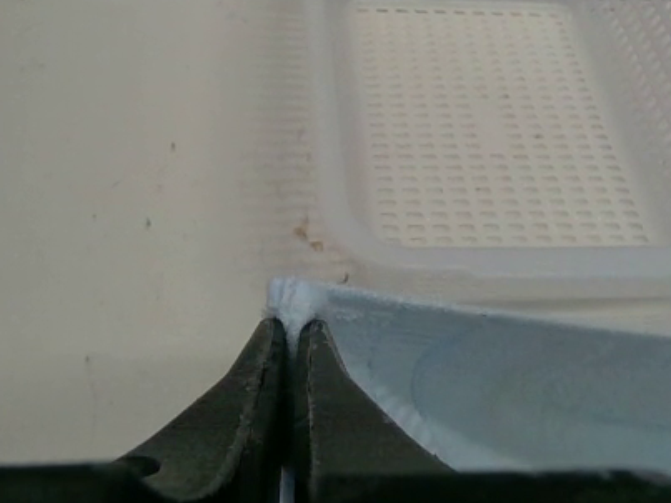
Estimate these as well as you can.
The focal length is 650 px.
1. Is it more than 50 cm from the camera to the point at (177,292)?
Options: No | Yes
No
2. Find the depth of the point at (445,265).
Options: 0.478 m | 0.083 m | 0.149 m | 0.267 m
0.267 m
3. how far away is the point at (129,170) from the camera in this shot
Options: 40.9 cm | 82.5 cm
40.9 cm
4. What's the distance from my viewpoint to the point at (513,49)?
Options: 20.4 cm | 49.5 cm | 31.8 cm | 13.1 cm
49.5 cm
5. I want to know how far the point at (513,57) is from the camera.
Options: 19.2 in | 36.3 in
19.2 in
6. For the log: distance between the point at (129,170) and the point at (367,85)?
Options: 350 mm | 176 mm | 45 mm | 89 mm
176 mm
